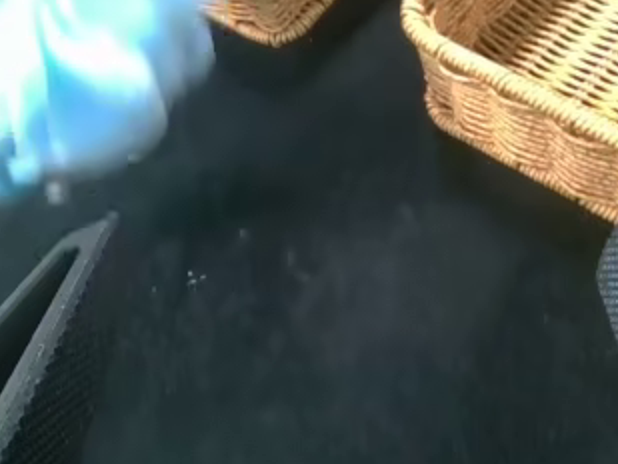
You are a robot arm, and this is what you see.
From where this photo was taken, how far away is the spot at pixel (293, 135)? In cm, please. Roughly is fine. The camera is separated from the spot at pixel (293, 135) by 37cm.
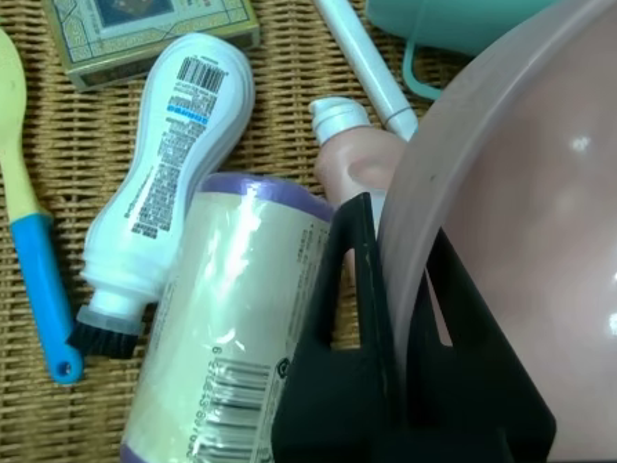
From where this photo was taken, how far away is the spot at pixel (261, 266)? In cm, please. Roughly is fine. The camera is separated from the spot at pixel (261, 266) by 17cm.
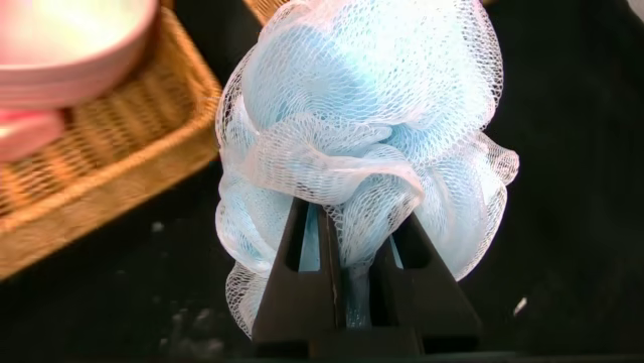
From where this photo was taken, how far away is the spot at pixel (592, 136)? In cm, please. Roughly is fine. The camera is separated from the spot at pixel (592, 136) by 39cm.
